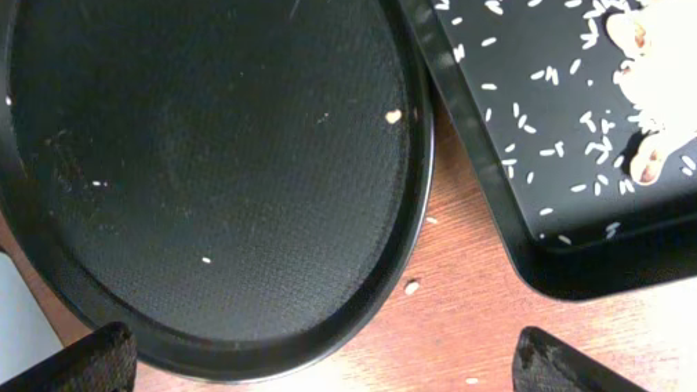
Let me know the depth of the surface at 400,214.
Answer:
0.268m
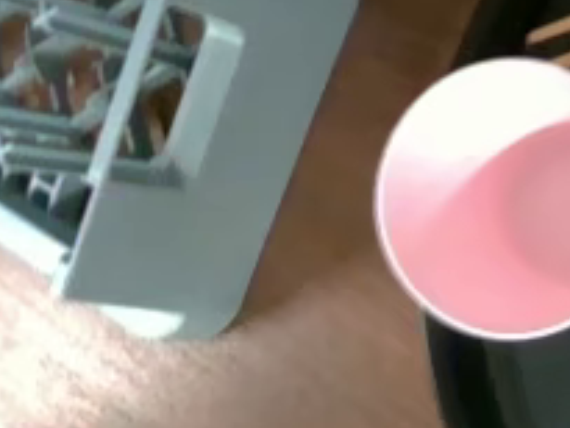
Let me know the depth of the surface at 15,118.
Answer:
0.417m
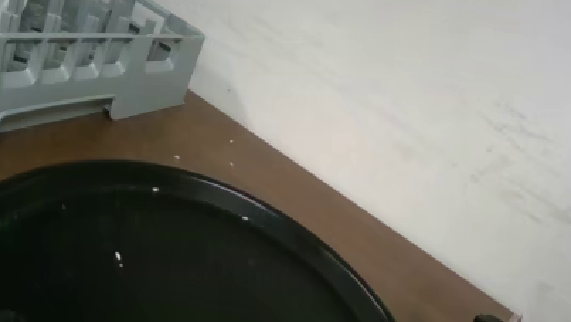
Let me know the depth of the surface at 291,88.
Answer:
0.665m
